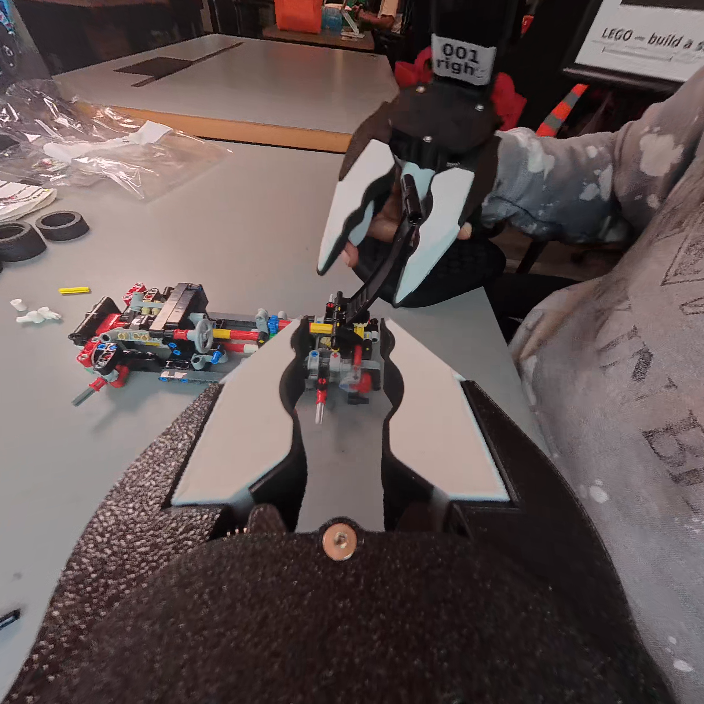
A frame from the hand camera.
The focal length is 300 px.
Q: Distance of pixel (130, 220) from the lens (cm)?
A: 37 cm
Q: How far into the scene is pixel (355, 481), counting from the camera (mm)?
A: 195 mm
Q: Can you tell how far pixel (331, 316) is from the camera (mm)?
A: 218 mm
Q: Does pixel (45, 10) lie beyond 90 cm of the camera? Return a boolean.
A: true
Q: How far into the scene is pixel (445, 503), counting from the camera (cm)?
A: 6 cm
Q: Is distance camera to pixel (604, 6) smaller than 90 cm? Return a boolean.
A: true
